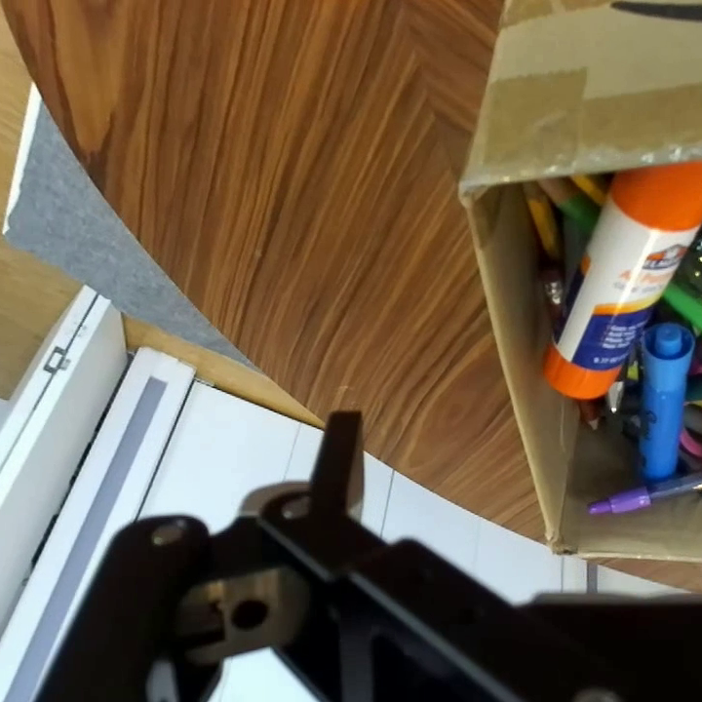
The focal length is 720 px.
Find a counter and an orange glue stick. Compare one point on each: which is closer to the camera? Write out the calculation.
Counter: at (272, 196), depth ≈ 33.2 cm
Orange glue stick: at (628, 284), depth ≈ 20.9 cm
Depths: 20.9 < 33.2
Closer: orange glue stick
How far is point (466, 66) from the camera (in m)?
0.263
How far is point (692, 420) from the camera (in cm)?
33.7
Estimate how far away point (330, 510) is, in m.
0.116
